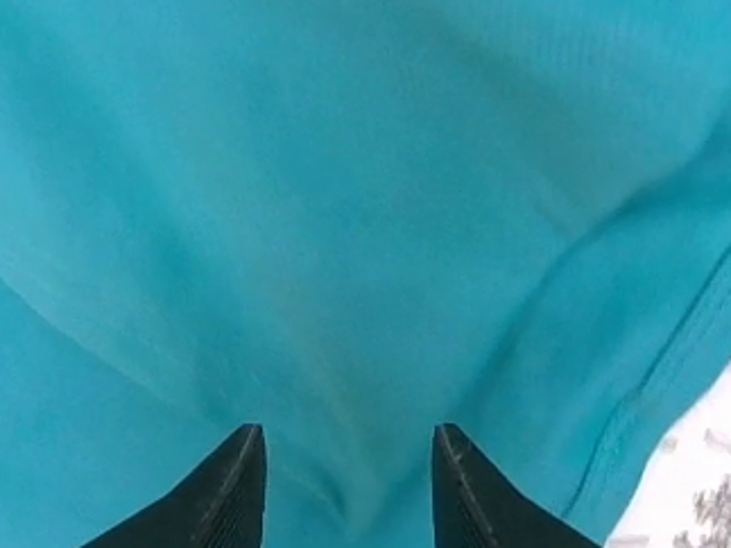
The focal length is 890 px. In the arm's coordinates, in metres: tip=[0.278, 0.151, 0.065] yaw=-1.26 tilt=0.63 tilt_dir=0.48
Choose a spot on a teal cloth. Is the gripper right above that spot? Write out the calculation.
Teal cloth: at (93, 121)
Going straight down, the gripper lands at: (378, 357)
Gap right in the picture ≈ -0.059 m
Gap up in the picture ≈ 0.052 m
Picture right, in the arm's axes = (cos(yaw), sin(yaw)) = (cos(-1.26), sin(-1.26)) = (0.306, -0.952)
Picture up, in the arm's axes = (-sin(yaw), cos(yaw)) = (0.952, 0.306)
Move = gap right × picture right + gap up × picture up = -0.059 × (0.306, -0.952) + 0.052 × (0.952, 0.306) = (0.031, 0.072) m
Target = tip + move = (0.278, 0.151) + (0.031, 0.072) = (0.309, 0.223) m
Distance to move = √(0.031² + 0.072²) = 0.078 m
Lined up (within 0.02 m)? 0.078 ≥ 0.02, so no
